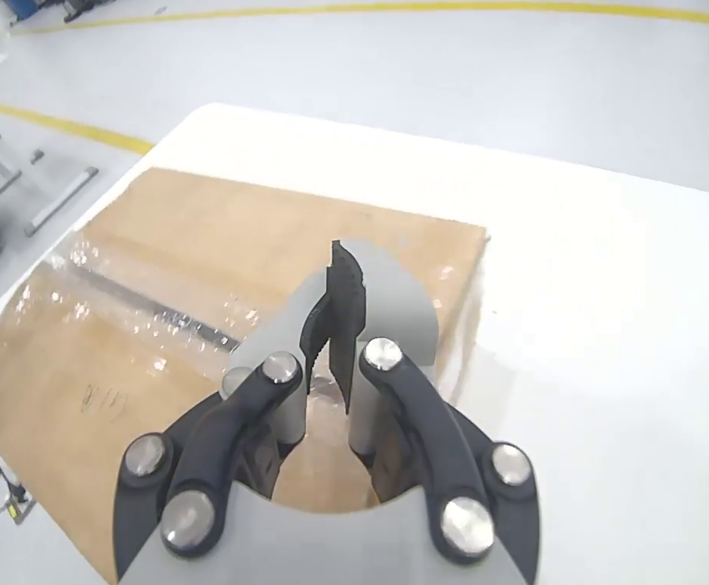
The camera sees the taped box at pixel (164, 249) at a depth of 0.260 m.
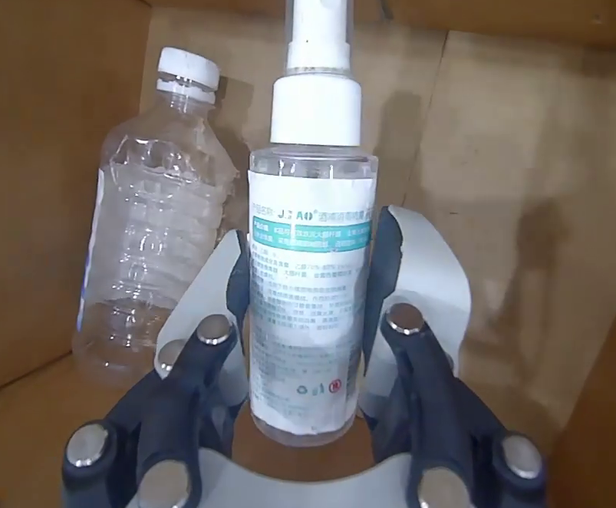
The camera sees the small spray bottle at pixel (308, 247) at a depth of 0.100 m.
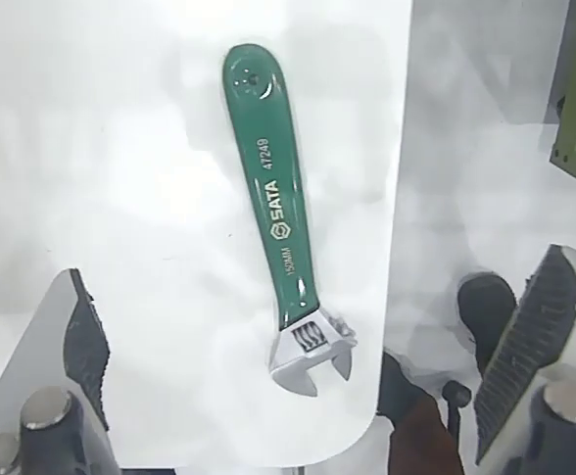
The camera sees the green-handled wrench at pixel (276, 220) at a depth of 0.179 m.
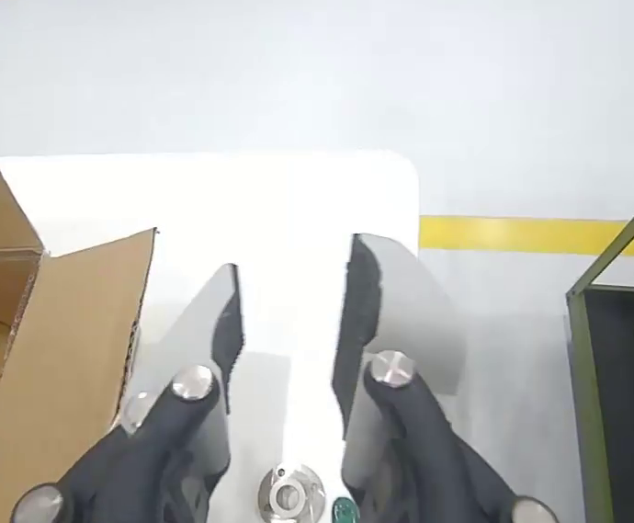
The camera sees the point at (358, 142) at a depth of 1.362 m.
